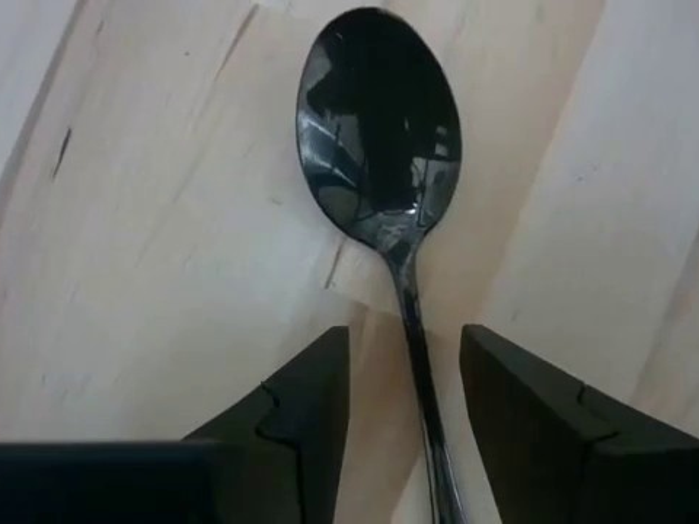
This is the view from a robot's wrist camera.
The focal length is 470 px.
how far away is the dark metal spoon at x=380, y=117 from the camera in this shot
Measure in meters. 0.107
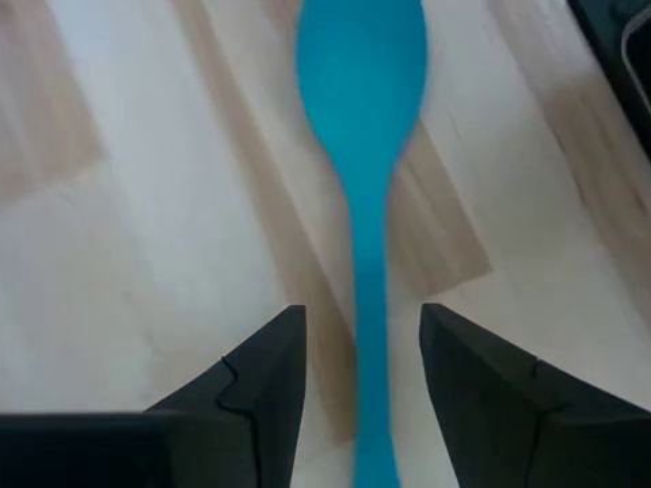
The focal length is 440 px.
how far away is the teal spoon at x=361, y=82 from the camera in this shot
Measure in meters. 0.120
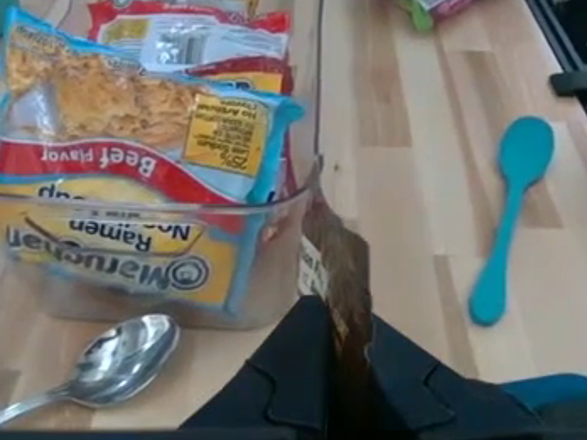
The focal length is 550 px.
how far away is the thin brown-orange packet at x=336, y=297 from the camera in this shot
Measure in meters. 0.094
